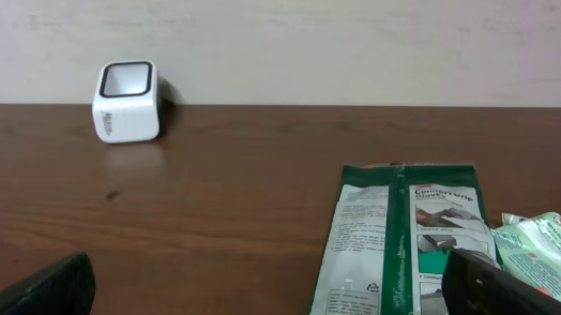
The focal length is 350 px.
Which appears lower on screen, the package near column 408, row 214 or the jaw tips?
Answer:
the jaw tips
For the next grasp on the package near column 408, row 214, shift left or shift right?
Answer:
right
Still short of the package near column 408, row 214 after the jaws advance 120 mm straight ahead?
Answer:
yes
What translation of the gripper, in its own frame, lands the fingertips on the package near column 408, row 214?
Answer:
right by 126 mm, down by 103 mm, forward by 184 mm
